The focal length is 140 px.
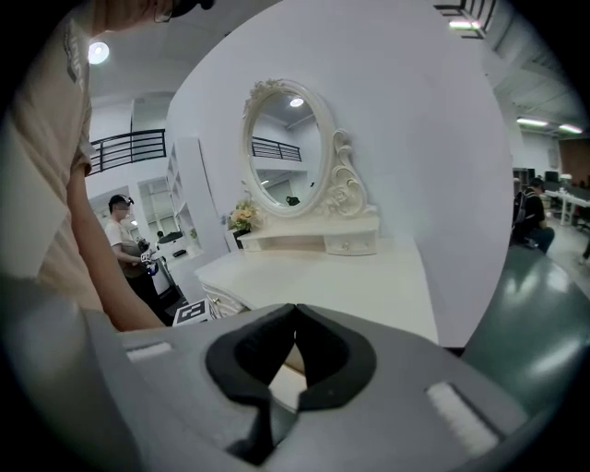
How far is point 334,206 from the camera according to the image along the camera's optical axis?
55.5cm

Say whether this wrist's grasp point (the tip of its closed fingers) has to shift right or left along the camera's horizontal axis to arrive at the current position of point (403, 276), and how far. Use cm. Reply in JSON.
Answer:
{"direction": "right", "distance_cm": 26.8}

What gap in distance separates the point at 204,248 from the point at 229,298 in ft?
3.400

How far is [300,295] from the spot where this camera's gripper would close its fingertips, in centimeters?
25.8

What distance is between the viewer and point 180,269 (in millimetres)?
1063

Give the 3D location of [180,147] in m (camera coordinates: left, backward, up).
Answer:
(1.181, -1.044, 0.874)

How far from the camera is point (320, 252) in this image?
0.553m

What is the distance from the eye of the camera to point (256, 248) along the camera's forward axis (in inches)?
30.85

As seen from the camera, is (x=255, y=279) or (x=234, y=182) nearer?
(x=255, y=279)

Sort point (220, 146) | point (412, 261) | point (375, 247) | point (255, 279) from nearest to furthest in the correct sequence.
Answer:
1. point (412, 261)
2. point (375, 247)
3. point (255, 279)
4. point (220, 146)

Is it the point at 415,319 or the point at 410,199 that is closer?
the point at 415,319

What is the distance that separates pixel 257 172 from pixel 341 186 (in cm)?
54.7

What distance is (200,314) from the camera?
181 millimetres

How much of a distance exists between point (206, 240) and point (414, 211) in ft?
5.280

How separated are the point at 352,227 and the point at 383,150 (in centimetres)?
31.2

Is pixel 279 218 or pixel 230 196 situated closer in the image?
pixel 279 218

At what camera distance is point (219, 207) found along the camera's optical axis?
1273 mm

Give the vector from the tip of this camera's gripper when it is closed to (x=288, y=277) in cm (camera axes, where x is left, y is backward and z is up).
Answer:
(1.9, -33.1, -9.3)

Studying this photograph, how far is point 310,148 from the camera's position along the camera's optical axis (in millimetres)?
575

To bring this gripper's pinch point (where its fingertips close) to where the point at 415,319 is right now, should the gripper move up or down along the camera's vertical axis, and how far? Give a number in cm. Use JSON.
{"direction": "down", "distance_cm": 9.7}

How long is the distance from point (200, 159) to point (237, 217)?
102.9 cm

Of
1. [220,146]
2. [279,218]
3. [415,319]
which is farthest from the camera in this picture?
[220,146]

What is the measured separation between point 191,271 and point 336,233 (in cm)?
139.4

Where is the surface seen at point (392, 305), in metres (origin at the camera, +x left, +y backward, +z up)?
(-0.187, -0.222, -0.142)

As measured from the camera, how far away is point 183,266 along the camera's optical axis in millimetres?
1093

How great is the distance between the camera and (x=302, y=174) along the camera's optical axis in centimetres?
64.7

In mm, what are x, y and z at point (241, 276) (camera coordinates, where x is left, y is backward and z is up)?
(219, -531, -176)
